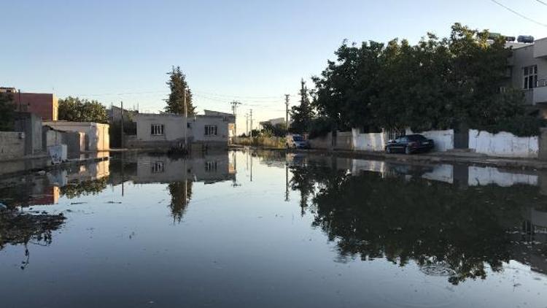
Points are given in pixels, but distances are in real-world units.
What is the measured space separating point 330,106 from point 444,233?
4540cm

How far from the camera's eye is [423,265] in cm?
730

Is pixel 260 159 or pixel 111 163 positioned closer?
pixel 111 163

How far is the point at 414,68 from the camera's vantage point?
40312 millimetres

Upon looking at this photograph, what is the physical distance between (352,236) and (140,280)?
4298 mm

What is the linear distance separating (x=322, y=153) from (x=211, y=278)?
45.8 meters

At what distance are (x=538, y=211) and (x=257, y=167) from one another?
2066 centimetres

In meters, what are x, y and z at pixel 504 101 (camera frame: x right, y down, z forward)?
(16.49, -3.78, 34.47)

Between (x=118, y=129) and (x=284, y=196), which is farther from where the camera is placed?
(x=118, y=129)

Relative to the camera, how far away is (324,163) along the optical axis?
33531 millimetres

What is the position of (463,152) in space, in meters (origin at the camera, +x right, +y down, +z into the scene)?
(14.46, -0.08, 36.72)

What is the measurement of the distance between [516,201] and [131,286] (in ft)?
36.7

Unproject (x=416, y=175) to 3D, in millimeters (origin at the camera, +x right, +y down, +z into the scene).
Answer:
(6624, 994, 22297)

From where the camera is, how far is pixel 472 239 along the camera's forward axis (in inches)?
350

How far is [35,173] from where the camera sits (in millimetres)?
23703

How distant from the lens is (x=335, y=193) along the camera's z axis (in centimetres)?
1595

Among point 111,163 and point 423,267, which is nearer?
point 423,267

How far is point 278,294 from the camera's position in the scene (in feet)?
19.6

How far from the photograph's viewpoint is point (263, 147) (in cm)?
7950

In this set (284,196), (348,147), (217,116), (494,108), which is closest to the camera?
(284,196)

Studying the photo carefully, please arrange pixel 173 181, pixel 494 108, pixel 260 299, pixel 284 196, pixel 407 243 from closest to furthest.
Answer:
pixel 260 299 → pixel 407 243 → pixel 284 196 → pixel 173 181 → pixel 494 108

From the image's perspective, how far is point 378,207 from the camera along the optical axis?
41.8 ft

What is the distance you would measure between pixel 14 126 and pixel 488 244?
3720 cm
